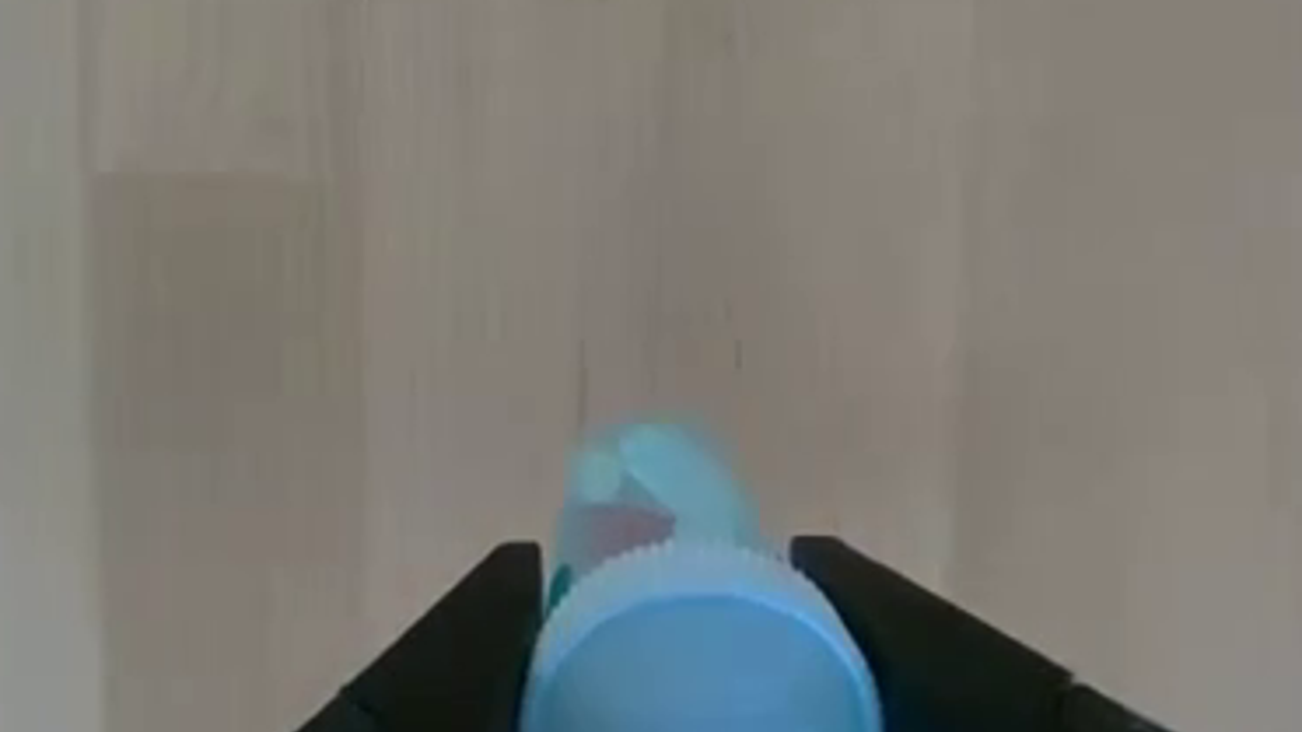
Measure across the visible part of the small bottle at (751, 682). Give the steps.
Real size ≈ 2.4 cm
Opposite edges: (538, 640), (881, 709)
Apparent size = √((881 − 538)² + (709 − 640)²) = 350 px
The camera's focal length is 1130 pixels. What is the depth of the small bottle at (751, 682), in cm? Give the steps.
Distance = focal length × real size ÷ apparent size = 1130 × 2.4 ÷ 350 = 7.7 cm
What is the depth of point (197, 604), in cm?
19.9
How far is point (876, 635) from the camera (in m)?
0.083
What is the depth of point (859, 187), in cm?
17.6
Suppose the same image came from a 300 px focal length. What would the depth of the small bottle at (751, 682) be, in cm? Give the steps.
Distance = focal length × real size ÷ apparent size = 300 × 2.4 ÷ 350 = 2.1 cm
